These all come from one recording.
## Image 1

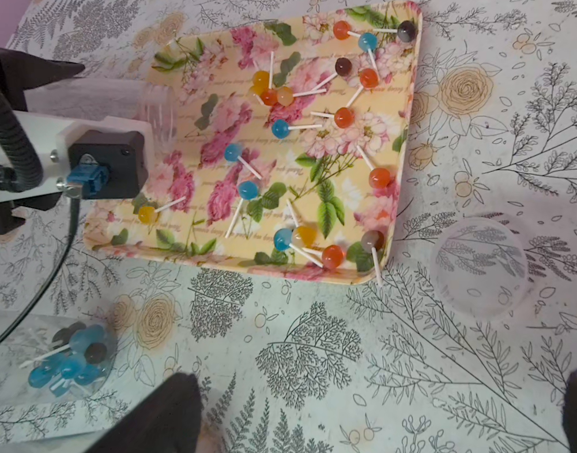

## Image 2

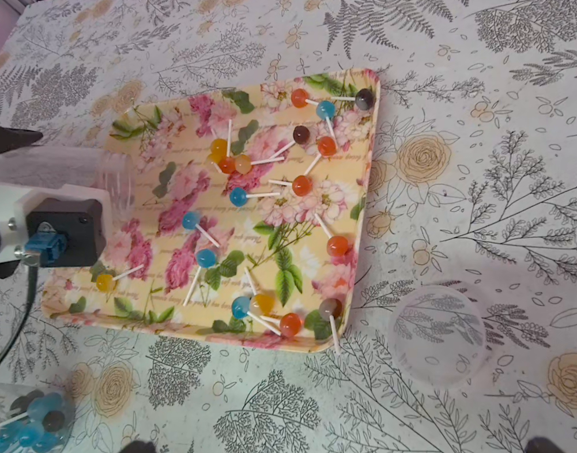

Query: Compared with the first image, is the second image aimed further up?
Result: yes
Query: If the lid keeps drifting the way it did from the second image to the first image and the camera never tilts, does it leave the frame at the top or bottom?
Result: top
